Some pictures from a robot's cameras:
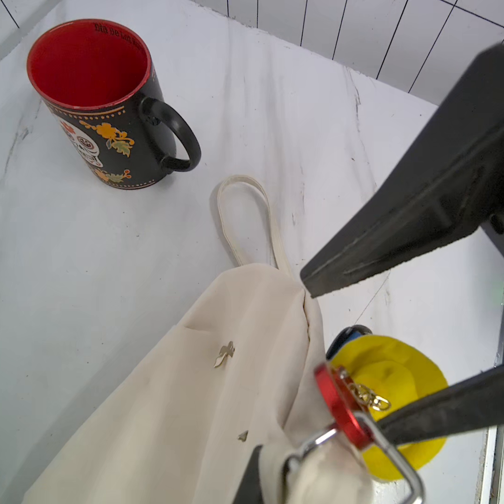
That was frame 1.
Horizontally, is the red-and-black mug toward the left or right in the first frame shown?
left
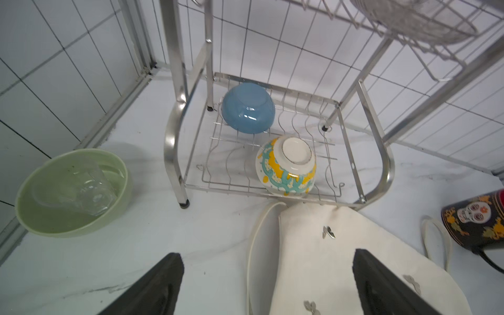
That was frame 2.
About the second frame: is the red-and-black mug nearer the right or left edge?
right
